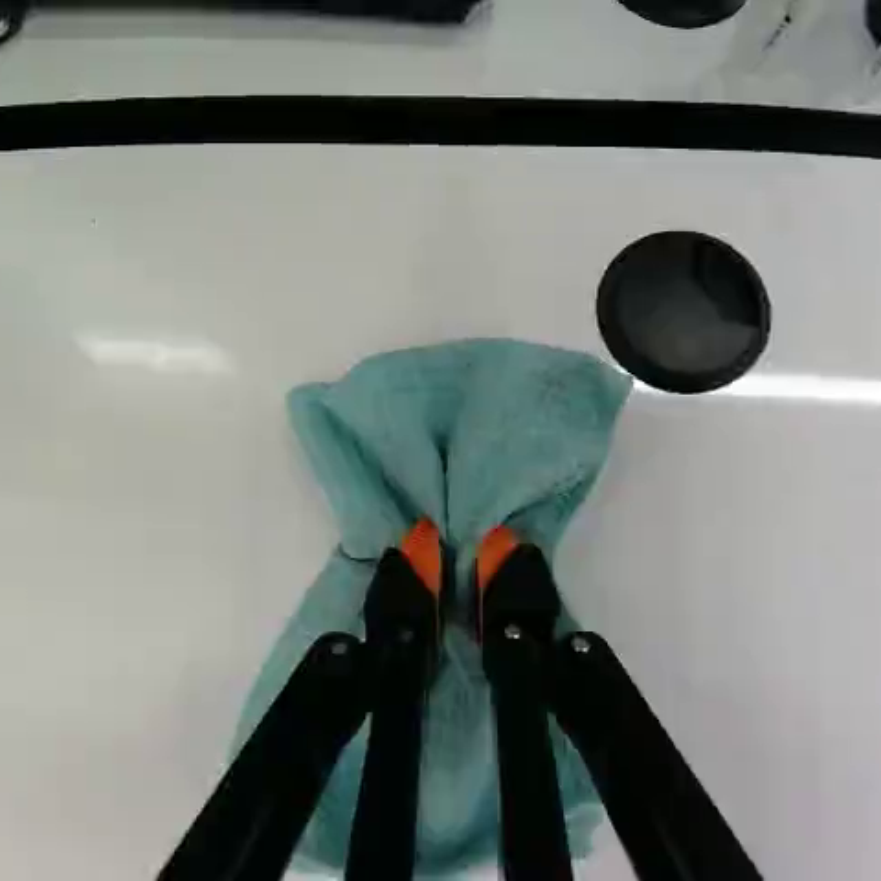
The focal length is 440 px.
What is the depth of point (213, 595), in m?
0.211
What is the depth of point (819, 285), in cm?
23.0
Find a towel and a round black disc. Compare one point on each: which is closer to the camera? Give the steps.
Towel: pixel (467, 430), depth ~ 17.8 cm
Round black disc: pixel (681, 311), depth ~ 22.9 cm
Compare the depths: 17.8 < 22.9
Closer to the camera: towel
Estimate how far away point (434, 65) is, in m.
0.247
